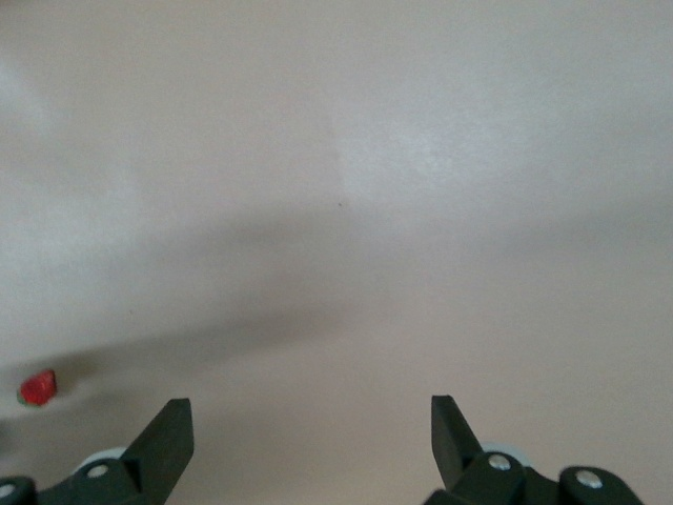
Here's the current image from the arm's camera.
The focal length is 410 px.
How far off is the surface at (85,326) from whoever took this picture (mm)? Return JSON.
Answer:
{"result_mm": 441}
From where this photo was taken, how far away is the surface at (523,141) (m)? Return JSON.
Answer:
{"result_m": 0.399}
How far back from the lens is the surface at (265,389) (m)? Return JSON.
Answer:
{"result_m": 0.451}
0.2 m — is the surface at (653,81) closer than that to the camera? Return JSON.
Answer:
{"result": false}
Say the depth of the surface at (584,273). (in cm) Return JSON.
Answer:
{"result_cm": 42.1}
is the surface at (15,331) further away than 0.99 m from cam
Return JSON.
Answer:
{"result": false}
